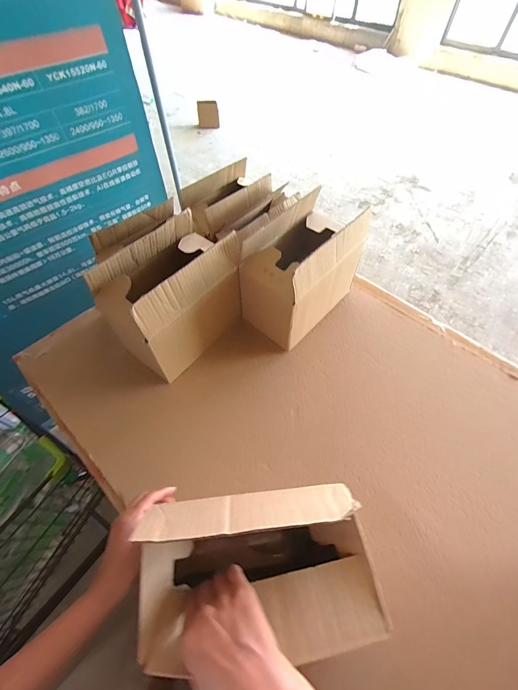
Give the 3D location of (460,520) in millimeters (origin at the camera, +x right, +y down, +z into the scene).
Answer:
(314, 273, 474)

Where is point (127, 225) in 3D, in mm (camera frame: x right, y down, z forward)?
(-254, -231, 590)

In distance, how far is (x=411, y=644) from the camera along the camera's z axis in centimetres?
39.9

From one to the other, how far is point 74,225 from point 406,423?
0.947 m

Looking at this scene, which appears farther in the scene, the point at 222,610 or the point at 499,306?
the point at 499,306

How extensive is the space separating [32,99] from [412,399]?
97.2 cm

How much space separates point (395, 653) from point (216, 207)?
0.750 metres

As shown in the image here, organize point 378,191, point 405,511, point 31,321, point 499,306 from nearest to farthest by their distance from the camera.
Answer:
point 405,511
point 31,321
point 499,306
point 378,191

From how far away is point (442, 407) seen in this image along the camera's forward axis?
22.66 inches

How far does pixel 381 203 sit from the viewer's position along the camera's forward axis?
2187 mm

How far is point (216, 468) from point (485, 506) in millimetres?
439

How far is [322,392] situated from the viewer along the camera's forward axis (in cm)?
60.2

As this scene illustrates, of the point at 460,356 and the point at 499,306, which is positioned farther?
the point at 499,306

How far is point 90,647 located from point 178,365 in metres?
0.514

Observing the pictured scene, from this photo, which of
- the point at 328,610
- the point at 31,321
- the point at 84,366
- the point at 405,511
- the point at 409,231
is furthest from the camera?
the point at 409,231

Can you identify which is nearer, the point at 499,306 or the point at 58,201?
the point at 58,201

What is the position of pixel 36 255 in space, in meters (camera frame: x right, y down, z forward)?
(-0.599, -0.243, 0.821)

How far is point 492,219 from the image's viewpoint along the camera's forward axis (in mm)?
2066

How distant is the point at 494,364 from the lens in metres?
0.619

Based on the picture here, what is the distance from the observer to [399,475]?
511mm

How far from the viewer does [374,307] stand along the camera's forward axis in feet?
2.280

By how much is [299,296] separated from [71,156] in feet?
2.241

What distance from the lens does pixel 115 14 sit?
632 mm
